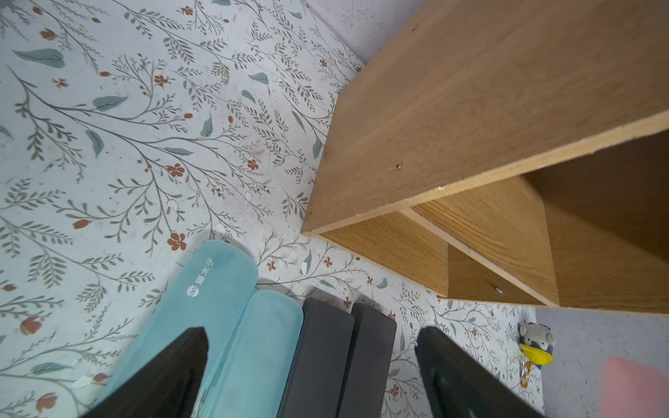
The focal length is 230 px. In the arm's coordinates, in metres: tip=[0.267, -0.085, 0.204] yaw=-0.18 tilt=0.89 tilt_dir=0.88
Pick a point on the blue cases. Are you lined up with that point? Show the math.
Blue cases: pixel (232, 308)
Spot straight below the gripper: (228, 302)
Offset right in the image: about 0.004 m
Offset up in the image: about -0.005 m
Image right, in the arm's axes = (cos(yaw), sin(yaw)) = (cos(-0.18), sin(-0.18)) = (0.984, -0.179)
Image up, in the arm's axes = (-sin(yaw), cos(yaw)) = (0.179, 0.984)
Move = offset right * image right + offset up * image up = 0.004 * (0.984, -0.179) + (-0.005) * (0.179, 0.984) = (0.003, -0.006) m
Goal = tip + move = (0.267, -0.085) + (0.003, -0.006) = (0.270, -0.091) m
Length of the move = sqrt(0.003^2 + (-0.006)^2) = 0.007 m
Lined up (within 0.02 m)? 0.007 < 0.02, so yes
